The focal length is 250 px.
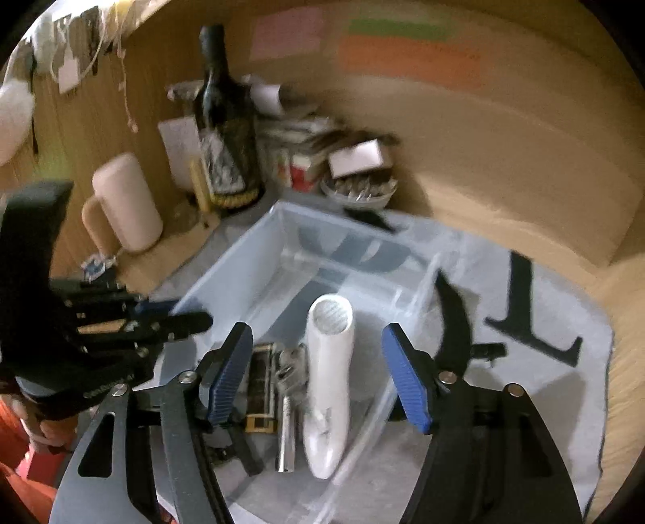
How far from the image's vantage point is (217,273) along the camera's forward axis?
189 millimetres

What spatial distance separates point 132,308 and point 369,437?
0.655 ft

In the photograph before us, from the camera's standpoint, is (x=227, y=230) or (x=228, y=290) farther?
(x=227, y=230)

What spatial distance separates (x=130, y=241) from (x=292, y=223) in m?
0.278

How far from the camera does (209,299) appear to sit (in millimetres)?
189

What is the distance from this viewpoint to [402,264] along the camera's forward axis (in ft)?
0.702

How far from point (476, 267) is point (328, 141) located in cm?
25.4

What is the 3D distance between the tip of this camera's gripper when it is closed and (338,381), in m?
0.059

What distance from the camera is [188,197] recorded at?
43.7 centimetres

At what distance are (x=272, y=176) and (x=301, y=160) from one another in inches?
2.41

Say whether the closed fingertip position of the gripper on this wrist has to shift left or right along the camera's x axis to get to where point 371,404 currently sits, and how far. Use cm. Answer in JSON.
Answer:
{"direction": "right", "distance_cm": 4.4}

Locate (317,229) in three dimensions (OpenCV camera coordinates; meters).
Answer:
(0.001, -0.037, 0.237)

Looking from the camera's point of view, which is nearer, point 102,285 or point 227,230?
point 102,285

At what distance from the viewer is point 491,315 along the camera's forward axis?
0.732 ft

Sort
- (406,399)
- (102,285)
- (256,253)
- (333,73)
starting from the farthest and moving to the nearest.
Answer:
1. (333,73)
2. (256,253)
3. (102,285)
4. (406,399)

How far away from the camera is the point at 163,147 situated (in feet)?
1.112

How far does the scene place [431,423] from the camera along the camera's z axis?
59 mm

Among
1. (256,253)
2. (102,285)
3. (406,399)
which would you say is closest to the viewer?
(406,399)

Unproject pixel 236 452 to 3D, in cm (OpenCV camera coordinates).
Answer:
(-5.7, 13.4, 13.8)

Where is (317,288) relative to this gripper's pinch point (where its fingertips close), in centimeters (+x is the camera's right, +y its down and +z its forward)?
(0.0, -1.5, 13.2)

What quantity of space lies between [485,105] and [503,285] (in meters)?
0.235

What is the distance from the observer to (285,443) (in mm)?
143

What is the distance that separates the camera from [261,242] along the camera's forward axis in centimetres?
23.4

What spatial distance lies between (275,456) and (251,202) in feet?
0.958

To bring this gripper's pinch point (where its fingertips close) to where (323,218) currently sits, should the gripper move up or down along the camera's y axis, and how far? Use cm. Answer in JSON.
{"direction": "up", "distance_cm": 8.2}

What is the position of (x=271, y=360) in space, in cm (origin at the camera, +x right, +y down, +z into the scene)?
(-3.6, 7.5, 18.9)

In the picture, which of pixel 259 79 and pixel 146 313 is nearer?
pixel 146 313
